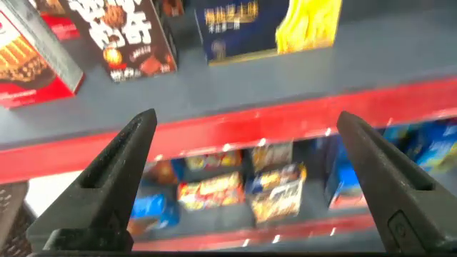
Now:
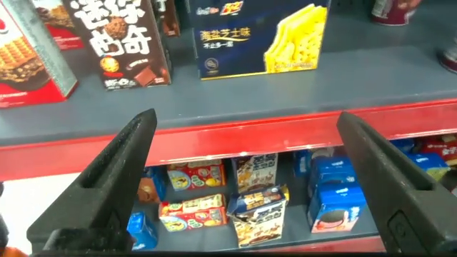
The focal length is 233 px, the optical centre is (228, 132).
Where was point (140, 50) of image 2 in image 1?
[142, 39]
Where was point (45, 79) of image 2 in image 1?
[51, 76]
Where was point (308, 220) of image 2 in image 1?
[326, 195]
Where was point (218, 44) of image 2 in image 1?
[224, 27]
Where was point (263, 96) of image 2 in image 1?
[276, 80]
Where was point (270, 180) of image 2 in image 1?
[285, 158]
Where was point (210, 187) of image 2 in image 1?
[226, 166]
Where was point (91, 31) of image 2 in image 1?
[89, 23]
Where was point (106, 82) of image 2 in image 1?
[112, 74]
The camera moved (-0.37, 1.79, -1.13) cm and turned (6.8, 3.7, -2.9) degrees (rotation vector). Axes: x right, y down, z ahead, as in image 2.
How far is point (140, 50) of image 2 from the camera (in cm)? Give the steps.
In image 1: (142, 39)
Lens distortion: small
Without the rotation = (142, 39) rotated by (-6.8, -3.7, 2.9) degrees = (132, 63)
Disparity in y = 63 - 50 = 13 px
Pixels from centre = 63 - 132 = -69 px
Depth = (focal length × move down - pixels from centre × move ahead) / disparity = (233 × 1.79 - (-69) × (-1.13)) / 13 = (417.07 - 77.97) / 13 = 339.1 / 13 = 26.1 cm
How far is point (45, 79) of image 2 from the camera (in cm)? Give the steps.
In image 1: (51, 76)
Lens distortion: small
Without the rotation = (51, 76) rotated by (-6.8, -3.7, 2.9) degrees = (33, 93)
Disparity in y = 93 - 79 = 14 px
Pixels from centre = 93 - 132 = -39 px
Depth = (focal length × move down - pixels from centre × move ahead) / disparity = (233 × 1.79 - (-39) × (-1.13)) / 14 = (417.07 - 44.07) / 14 = 373 / 14 = 26.6 cm
